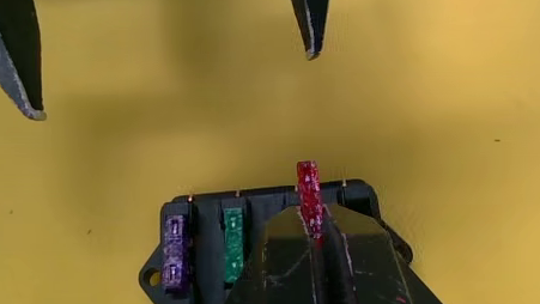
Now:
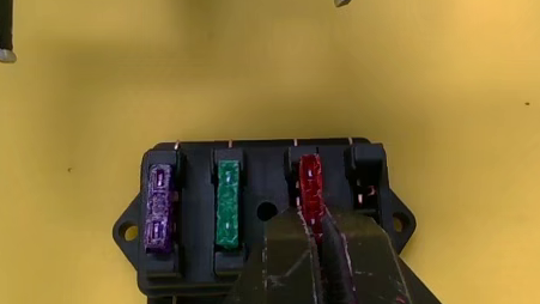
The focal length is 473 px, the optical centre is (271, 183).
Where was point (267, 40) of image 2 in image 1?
[258, 87]
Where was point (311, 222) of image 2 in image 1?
on the gripper
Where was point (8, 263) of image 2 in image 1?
[38, 300]
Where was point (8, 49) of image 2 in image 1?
[40, 110]
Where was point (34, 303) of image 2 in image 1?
out of view
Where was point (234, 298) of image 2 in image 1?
on the gripper
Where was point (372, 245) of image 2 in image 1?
on the gripper
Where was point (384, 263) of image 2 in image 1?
on the gripper
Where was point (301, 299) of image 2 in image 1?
on the gripper
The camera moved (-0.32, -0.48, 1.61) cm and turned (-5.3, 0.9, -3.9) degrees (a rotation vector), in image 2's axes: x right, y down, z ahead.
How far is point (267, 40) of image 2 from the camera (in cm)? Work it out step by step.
In image 1: (258, 87)
Lens distortion: small
Without the rotation = (258, 87) rotated by (5.3, -0.9, 3.9) degrees = (258, 39)
Disparity in x = 258 - 267 = -9 px, too small to triangulate
Estimated depth: about 15.0 cm
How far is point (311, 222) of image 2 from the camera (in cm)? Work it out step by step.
In image 1: it moves with the camera, so can't triangulate
Estimated depth: about 9.6 cm
